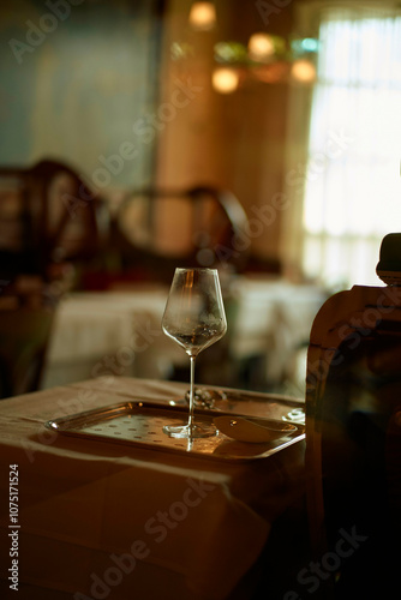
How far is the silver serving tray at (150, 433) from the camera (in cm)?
104.2
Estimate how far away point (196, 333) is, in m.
1.053
